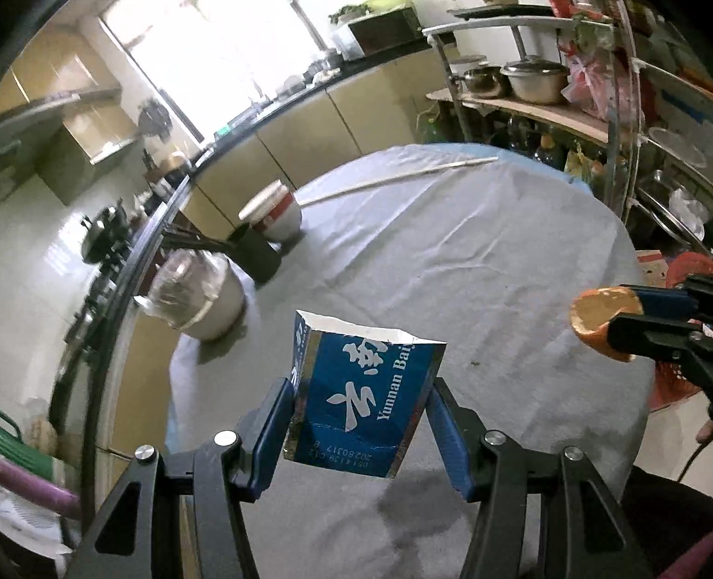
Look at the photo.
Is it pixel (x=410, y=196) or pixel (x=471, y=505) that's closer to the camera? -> pixel (x=471, y=505)
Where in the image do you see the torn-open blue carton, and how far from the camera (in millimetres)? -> (x=361, y=391), 111 mm
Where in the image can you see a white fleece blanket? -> white fleece blanket not visible
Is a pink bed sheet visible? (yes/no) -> no
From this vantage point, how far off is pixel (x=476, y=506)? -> 188 mm
